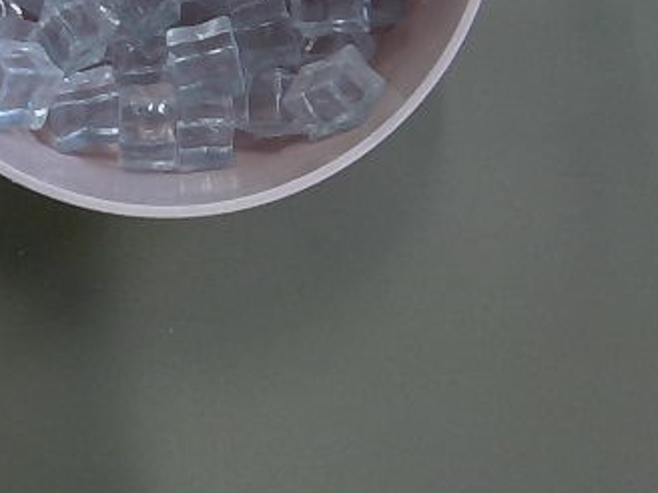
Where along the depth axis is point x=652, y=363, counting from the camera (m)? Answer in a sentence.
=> Measured from the camera, point x=652, y=363 is 0.389 metres away.
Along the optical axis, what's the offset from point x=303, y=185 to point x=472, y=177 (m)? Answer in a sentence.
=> Point x=472, y=177 is farther from the camera than point x=303, y=185 by 0.099 metres.
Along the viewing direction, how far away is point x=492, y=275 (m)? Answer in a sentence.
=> From the viewpoint of this photo, point x=492, y=275 is 0.380 metres away.
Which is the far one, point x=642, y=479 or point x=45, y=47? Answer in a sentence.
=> Of point x=642, y=479 and point x=45, y=47, the more remote from the camera is point x=642, y=479.
